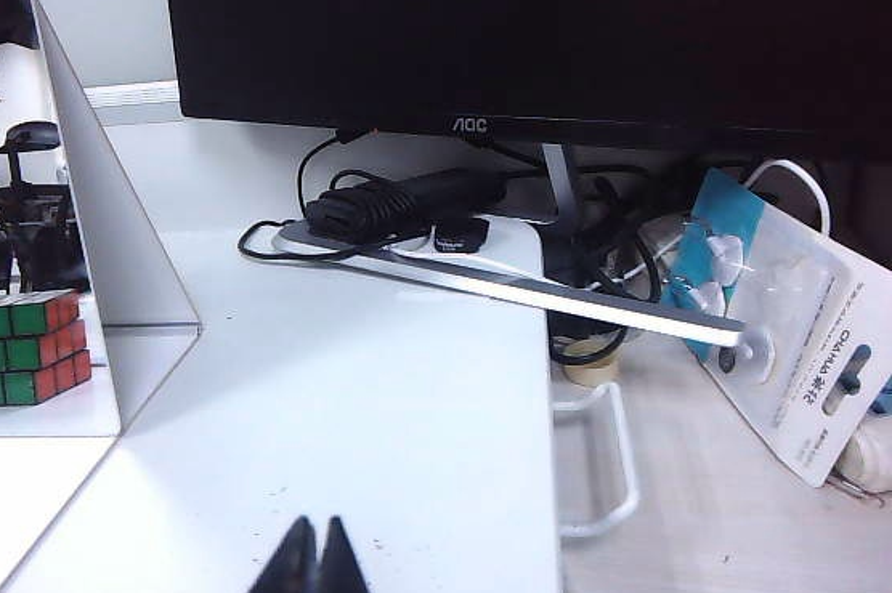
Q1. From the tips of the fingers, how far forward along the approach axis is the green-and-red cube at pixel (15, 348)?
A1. 20.0 centimetres

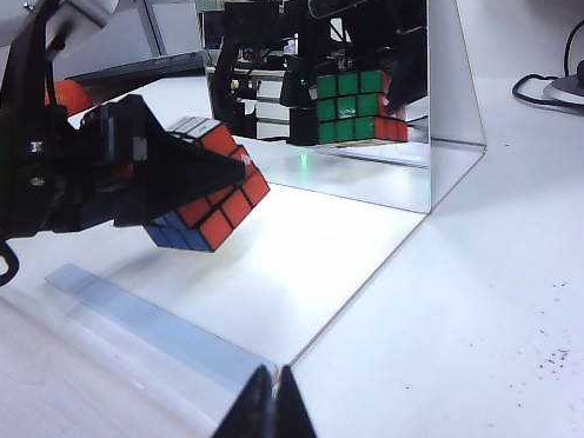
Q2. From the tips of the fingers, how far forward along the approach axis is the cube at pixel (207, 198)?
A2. 18.3 centimetres

